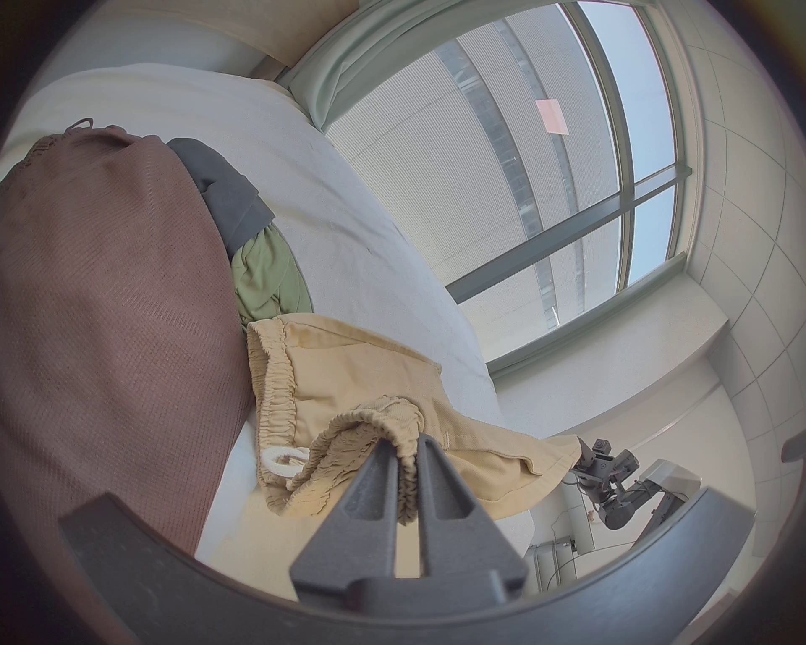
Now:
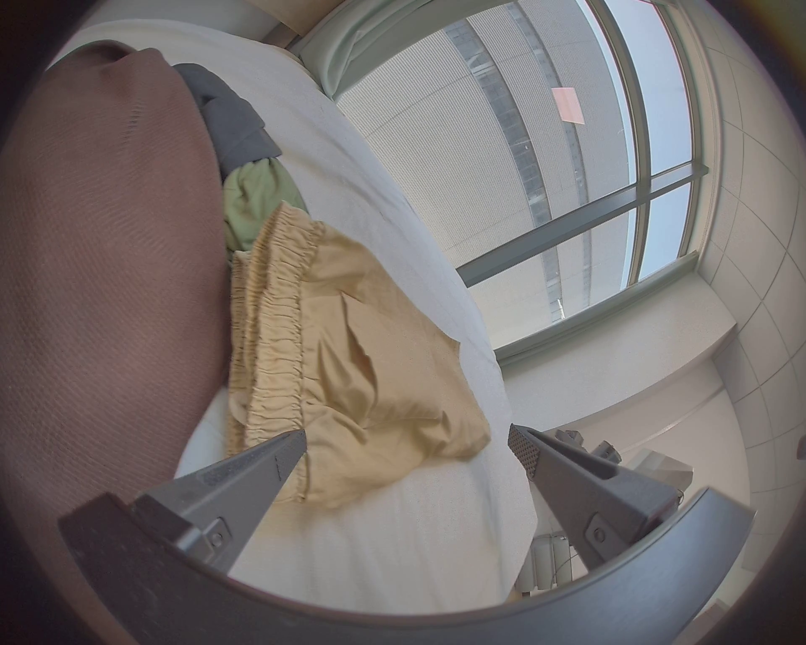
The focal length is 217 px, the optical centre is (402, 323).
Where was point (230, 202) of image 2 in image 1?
[238, 278]
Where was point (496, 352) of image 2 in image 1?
[491, 364]
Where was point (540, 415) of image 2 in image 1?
[539, 423]
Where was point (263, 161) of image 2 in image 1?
[261, 234]
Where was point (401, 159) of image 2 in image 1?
[391, 183]
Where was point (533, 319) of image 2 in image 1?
[529, 328]
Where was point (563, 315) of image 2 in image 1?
[558, 322]
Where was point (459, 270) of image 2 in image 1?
[450, 286]
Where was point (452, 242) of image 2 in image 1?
[444, 259]
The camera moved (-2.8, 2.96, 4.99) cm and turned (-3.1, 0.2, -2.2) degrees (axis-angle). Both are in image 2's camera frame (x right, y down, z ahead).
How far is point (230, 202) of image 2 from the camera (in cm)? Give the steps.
Same point in image 1: (238, 278)
Lens distortion: too large to triangulate
Depth by eye ≈ 11.3 cm
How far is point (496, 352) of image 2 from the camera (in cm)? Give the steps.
Same point in image 1: (491, 364)
Lens distortion: small
With the camera's turn undone = (491, 364) rotated by (3.1, -0.2, 2.2) degrees = (488, 355)
Disparity in x = 488 − 496 = -8 px, too small to triangulate
Depth by eye ≈ 196.6 cm
